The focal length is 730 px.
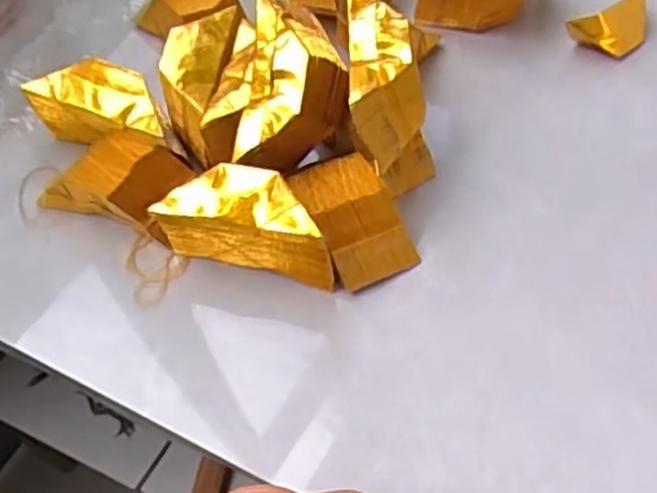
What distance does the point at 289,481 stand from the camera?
32.7 centimetres

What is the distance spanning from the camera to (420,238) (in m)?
0.404

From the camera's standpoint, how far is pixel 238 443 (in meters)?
0.341

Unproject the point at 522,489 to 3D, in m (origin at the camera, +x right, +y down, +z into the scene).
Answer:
(0.089, 0.111, 0.319)

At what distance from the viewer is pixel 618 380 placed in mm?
346

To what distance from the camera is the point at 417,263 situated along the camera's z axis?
39.2cm

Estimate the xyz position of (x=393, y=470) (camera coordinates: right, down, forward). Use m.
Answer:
(0.031, 0.104, 0.329)

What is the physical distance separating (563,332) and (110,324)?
231mm

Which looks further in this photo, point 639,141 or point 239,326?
point 639,141

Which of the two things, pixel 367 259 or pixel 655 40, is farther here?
pixel 655 40

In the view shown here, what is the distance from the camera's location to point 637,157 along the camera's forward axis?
0.430 metres

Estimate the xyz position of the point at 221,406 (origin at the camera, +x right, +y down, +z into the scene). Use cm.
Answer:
(-5.1, 7.8, 35.3)

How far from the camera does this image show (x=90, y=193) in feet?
1.334

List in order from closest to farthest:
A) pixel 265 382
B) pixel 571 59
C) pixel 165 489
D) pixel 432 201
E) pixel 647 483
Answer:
pixel 647 483, pixel 265 382, pixel 432 201, pixel 571 59, pixel 165 489

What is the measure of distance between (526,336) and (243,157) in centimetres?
17.0

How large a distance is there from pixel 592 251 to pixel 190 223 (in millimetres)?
212

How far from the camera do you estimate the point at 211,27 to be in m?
0.450

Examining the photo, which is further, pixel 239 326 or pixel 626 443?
pixel 239 326

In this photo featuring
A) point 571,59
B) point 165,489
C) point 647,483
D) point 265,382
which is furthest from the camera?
point 165,489

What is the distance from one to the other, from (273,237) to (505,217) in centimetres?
13.4

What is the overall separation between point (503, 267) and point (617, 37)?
0.195 m

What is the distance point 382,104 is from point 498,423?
16.9cm

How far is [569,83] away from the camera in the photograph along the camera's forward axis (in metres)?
0.475
